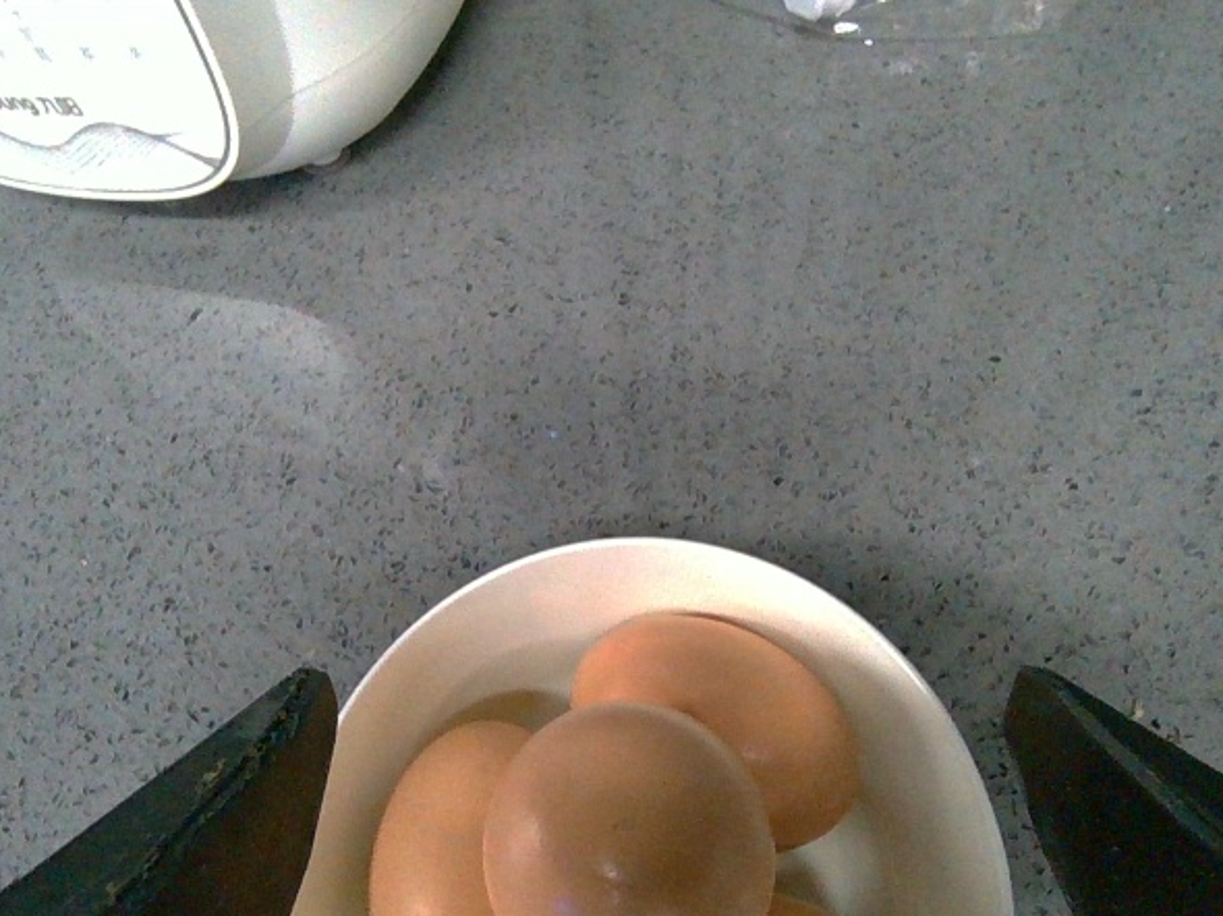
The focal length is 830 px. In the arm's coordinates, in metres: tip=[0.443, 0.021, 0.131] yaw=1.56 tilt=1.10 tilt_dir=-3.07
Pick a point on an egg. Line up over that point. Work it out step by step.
Egg: pixel (629, 838)
Where the gripper would land: (660, 726)
Offset right in the image: about -0.004 m
Offset up in the image: about -0.015 m
Image right, in the arm's axes = (cos(yaw), sin(yaw)) = (cos(1.56), sin(1.56)) = (0.011, 1.000)
Image up, in the arm's axes = (-sin(yaw), cos(yaw)) = (-1.000, 0.011)
Move = offset right * image right + offset up * image up = -0.004 * (0.011, 1.000) + (-0.015) * (-1.000, 0.011) = (0.015, -0.004) m
Target = tip + move = (0.443, 0.021) + (0.015, -0.004) = (0.458, 0.017) m
Distance to move = sqrt(0.015^2 + (-0.004)^2) = 0.016 m
Already lined up (within 0.02 m)? 0.016 < 0.02, so yes
